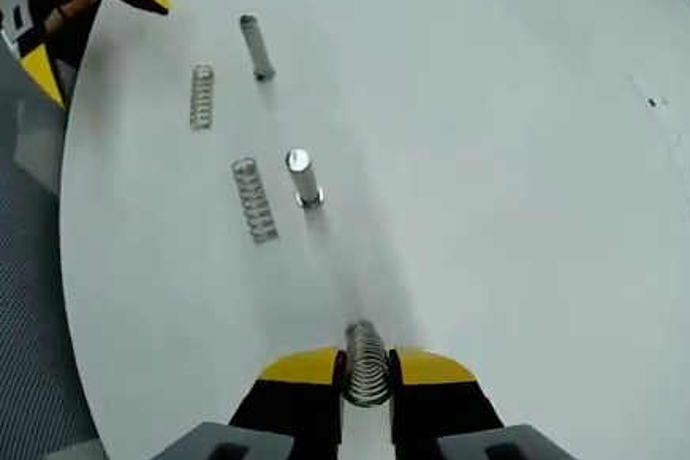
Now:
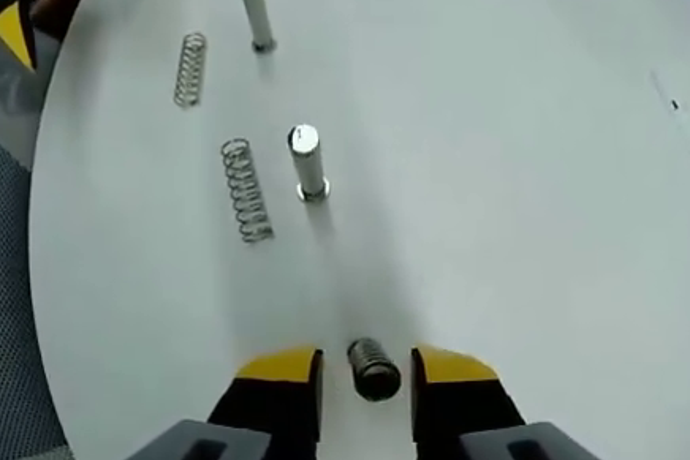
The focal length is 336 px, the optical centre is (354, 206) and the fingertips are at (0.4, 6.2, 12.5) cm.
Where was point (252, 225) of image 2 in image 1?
[260, 228]
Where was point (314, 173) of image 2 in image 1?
[309, 184]
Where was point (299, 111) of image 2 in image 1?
[298, 132]
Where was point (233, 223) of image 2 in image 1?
[245, 227]
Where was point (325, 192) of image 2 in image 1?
[320, 199]
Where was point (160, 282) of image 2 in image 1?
[184, 281]
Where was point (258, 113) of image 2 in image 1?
[264, 133]
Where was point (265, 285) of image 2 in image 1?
[274, 280]
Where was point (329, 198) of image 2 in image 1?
[324, 204]
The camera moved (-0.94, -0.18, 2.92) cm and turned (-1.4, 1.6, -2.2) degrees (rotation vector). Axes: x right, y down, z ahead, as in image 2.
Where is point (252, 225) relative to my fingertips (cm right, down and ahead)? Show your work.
In image 1: (260, 228)
Lens distortion: small
Without the rotation = (260, 228) rotated by (1.4, -1.6, 2.2) degrees = (249, 216)
Parallax in y = 216 - 225 = -9 px, too small to triangulate
Estimated depth ~ 16.6 cm
Right of the camera ~ -5.2 cm
Down from the camera ~ 1.0 cm
From the fingertips = (right, down, depth) - fingertips = (-5.2, 1.0, 16.6) - (0.4, 6.2, 12.5) = (-5.6, -5.2, 4.1) cm
Would the fingertips close on that exact spot? no
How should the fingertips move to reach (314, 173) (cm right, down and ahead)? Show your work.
In image 1: (309, 184)
Lens distortion: too large to triangulate
Estimated depth ~ 13.9 cm
Right of the camera = (x - centre x) * depth / focal length = (314 - 354) * 13.9 / 336 = -1.7 cm
Down from the camera = (y - centre y) * depth / focal length = (173 - 206) * 13.9 / 336 = -1.4 cm
From the fingertips = (right, down, depth) - fingertips = (-1.7, -1.4, 13.9) - (0.4, 6.2, 12.5) = (-2.1, -7.6, 1.4) cm
Would the fingertips close on that exact spot? no
